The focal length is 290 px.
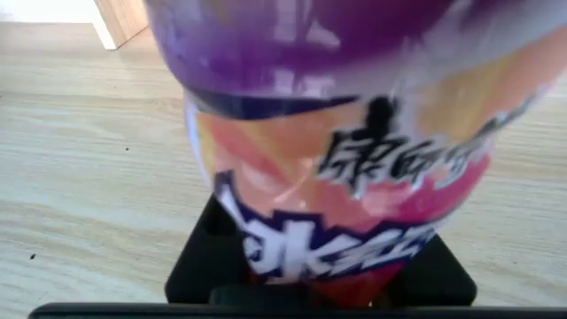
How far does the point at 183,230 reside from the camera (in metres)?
0.20

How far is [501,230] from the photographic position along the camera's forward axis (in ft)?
0.60

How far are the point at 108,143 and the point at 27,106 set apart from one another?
5.76 inches

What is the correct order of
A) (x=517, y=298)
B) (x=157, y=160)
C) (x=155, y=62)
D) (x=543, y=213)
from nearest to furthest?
(x=517, y=298)
(x=543, y=213)
(x=157, y=160)
(x=155, y=62)

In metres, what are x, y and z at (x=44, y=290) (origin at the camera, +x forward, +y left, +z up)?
(0.180, 0.147, -0.078)

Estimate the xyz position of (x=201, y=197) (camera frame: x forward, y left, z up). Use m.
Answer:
(0.220, 0.062, -0.026)

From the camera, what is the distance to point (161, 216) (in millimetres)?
210

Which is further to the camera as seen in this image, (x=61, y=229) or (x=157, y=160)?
(x=157, y=160)

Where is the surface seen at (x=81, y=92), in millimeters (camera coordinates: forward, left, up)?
(340, 237, 83)

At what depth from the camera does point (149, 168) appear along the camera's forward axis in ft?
0.80

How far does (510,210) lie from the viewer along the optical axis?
19.4 centimetres

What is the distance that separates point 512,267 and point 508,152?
101 millimetres

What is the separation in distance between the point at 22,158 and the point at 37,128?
4.5 centimetres

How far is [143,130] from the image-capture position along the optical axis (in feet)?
0.92

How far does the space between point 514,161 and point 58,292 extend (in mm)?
326

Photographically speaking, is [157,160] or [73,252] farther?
[157,160]

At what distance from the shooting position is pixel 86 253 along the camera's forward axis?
195 millimetres

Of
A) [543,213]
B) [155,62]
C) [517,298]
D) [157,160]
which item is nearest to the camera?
[517,298]

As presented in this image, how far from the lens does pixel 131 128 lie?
28.4 cm

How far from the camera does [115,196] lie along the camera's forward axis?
0.23 m

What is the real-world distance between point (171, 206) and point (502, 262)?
0.713 feet

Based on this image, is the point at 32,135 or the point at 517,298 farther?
the point at 32,135

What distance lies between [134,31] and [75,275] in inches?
15.37
